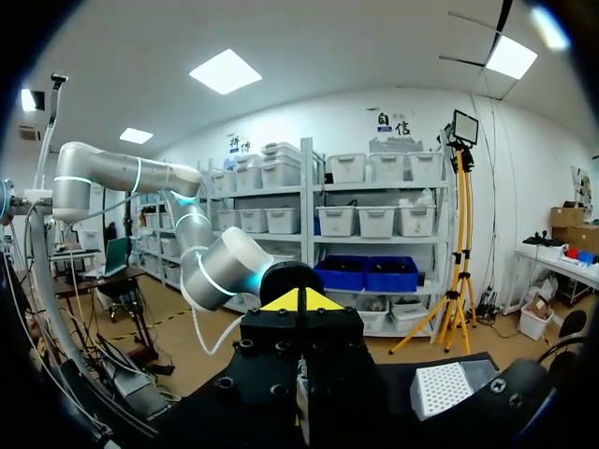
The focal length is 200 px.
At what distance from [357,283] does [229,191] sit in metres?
1.531

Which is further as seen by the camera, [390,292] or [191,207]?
[390,292]

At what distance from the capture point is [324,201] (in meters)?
1.926

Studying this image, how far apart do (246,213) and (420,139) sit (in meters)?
1.996

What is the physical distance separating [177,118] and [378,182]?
298.6 centimetres

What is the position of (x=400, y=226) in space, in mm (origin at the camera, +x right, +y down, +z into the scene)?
(730, 62, 1370)

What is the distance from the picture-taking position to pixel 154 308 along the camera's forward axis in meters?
1.772

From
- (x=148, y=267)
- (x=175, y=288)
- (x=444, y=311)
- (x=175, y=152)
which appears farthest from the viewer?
(x=175, y=152)

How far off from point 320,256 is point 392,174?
1032 millimetres

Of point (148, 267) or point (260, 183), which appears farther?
point (148, 267)

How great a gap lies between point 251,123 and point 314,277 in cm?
277.9

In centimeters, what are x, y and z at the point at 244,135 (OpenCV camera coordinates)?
(-82.5, -117.1, 251.3)

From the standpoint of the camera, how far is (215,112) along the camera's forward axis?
7.852 ft

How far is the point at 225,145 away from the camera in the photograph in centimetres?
264.8

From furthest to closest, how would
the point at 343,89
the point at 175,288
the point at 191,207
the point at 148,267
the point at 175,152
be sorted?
the point at 175,152, the point at 148,267, the point at 175,288, the point at 343,89, the point at 191,207

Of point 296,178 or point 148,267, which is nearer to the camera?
point 296,178

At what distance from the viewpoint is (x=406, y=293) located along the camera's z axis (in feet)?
4.208

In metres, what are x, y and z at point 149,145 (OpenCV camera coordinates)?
(-3.273, -1.552, 3.022)

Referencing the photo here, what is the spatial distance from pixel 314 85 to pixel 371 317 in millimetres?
2446

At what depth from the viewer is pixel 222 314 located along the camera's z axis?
194.2 centimetres

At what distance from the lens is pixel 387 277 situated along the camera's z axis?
1.324 meters

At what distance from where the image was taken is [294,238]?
1671mm

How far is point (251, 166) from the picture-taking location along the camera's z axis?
5.981ft
